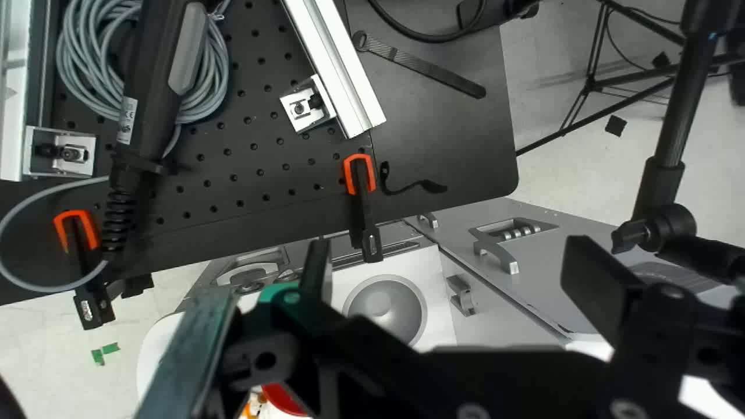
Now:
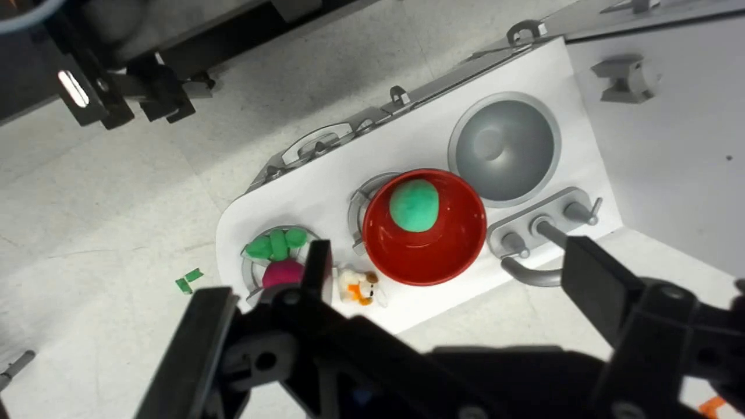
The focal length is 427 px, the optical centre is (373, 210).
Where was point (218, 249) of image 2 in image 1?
[142, 352]
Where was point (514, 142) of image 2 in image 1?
[396, 308]
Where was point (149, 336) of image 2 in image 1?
[48, 399]
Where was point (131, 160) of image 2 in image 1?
hidden
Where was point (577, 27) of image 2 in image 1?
[447, 242]
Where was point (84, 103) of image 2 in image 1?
[89, 317]
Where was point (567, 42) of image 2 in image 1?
[439, 249]
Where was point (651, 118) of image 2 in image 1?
[475, 325]
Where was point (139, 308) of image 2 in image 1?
[47, 370]
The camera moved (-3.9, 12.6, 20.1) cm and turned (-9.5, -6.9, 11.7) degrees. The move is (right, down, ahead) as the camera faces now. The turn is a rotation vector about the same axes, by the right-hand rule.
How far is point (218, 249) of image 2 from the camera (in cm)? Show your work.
In image 1: (142, 352)
Lens distortion: small
Without the rotation = (142, 352) rotated by (9.5, 6.9, -11.7) degrees = (236, 306)
Disparity in y = 306 - 249 = 57 px
Pixels from centre = 306 - 210 = 96 px
Depth = (focal length · move down - pixels from centre · move ahead) / disparity = (427 · 12.6 - 96 · 20.1) / 57 = (5380.2 - 1929.6) / 57 = 3450.6 / 57 = 60.5 cm
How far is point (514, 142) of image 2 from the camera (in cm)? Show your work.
In image 1: (396, 308)
Lens distortion: small
Without the rotation = (396, 308) rotated by (9.5, 6.9, -11.7) degrees = (459, 225)
Disparity in y = 225 - 142 = 83 px
Pixels from centre = 225 - 210 = 15 px
Depth = (focal length · move down - pixels from centre · move ahead) / disparity = (427 · 12.6 - 15 · 20.1) / 83 = (5380.2 - 301.5) / 83 = 5078.7 / 83 = 61.2 cm
